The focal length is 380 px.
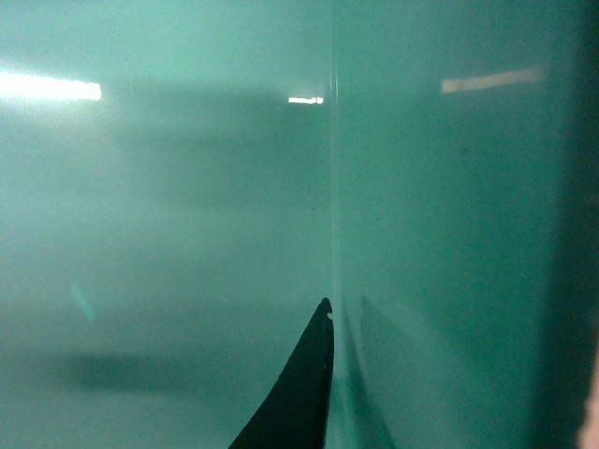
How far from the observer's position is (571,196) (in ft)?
0.179

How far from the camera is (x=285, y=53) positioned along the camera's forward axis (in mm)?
105

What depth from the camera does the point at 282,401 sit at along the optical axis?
70 millimetres

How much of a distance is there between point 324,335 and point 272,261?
1.54 inches

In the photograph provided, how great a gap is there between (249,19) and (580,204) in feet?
0.301

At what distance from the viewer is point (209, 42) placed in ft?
0.337

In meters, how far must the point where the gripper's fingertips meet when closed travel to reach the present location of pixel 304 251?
0.026

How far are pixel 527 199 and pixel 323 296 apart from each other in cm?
9.1

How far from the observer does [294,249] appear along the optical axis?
0.118 meters

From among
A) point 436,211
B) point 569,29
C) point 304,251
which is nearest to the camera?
point 569,29

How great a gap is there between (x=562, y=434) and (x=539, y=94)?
0.065 metres

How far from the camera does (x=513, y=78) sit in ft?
0.146

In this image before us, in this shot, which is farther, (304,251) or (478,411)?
(304,251)

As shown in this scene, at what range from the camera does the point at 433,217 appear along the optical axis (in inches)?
2.50

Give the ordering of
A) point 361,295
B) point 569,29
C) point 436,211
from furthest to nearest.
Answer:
point 361,295
point 436,211
point 569,29

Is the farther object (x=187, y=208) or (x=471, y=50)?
(x=187, y=208)

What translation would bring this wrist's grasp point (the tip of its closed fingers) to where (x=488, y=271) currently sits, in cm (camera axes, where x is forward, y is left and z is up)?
(-4.9, -1.7, 1.7)

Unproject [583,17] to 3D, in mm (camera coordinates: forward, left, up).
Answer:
(38, -29, 22)

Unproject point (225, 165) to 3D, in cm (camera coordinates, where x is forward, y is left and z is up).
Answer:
(11.2, 2.4, 2.0)

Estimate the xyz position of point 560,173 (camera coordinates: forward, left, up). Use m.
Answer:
(0.052, -0.035, 0.008)

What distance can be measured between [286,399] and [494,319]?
4.1 cm

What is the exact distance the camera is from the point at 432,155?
0.061 meters

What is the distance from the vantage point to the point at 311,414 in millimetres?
70

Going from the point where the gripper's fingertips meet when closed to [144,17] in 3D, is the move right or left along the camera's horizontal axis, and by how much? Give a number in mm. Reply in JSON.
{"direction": "left", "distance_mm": 53}

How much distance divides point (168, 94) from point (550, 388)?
0.366ft

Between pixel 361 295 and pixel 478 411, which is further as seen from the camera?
pixel 361 295
